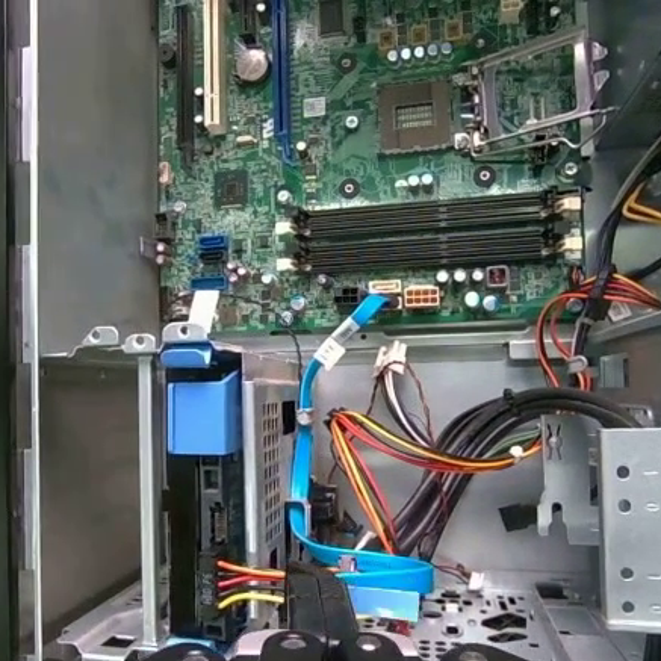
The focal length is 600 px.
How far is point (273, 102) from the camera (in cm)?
35.1
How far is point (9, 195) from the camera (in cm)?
22.1
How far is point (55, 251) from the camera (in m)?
0.28
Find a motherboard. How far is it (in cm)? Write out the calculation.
Pixel: (360, 147)
Endpoints: (159, 166), (583, 166)
Size in pixels = 583 - 159 = 424 px
True size ≈ 24.3 cm
Depth = focal length × true size / size in pixels = 600 × 24.3 / 424 = 34.4 cm
